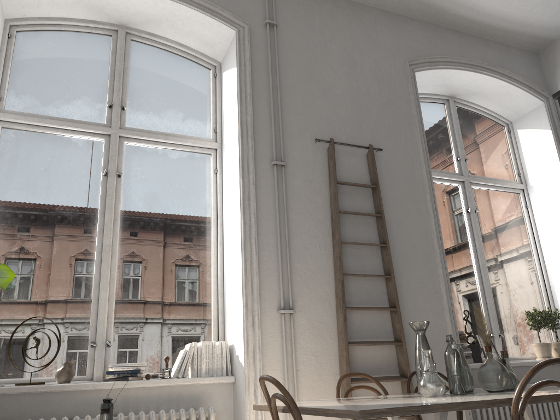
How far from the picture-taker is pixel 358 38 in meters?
4.69

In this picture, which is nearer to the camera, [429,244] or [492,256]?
[429,244]

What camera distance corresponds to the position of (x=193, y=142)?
4166 millimetres

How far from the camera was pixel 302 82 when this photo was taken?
4241mm

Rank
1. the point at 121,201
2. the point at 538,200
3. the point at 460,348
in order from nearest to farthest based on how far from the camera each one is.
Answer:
the point at 460,348
the point at 121,201
the point at 538,200

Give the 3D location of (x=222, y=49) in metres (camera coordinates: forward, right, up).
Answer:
(4.38, -0.52, 1.49)

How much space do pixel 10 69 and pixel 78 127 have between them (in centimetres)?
69

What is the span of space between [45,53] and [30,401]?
2.68 m

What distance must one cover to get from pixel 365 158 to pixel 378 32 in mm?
1462

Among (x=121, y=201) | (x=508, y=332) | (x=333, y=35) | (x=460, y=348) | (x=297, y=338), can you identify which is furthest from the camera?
(x=508, y=332)

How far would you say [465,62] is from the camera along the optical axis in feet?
17.0

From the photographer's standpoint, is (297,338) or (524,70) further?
(524,70)

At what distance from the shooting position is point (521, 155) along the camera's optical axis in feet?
18.8

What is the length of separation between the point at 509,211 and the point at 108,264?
14.1 feet

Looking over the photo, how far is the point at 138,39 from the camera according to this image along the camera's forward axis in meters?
4.32

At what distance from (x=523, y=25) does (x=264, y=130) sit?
11.2ft

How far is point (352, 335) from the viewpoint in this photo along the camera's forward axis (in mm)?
3630

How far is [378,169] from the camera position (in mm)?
4250

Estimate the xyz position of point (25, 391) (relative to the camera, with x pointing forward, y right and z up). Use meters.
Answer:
(2.90, -1.52, -1.06)

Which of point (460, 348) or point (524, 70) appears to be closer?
point (460, 348)

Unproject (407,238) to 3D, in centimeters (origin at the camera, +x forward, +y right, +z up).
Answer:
(413, 109, -20)

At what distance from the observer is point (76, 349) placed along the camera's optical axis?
11.0ft

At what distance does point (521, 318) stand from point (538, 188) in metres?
1.51
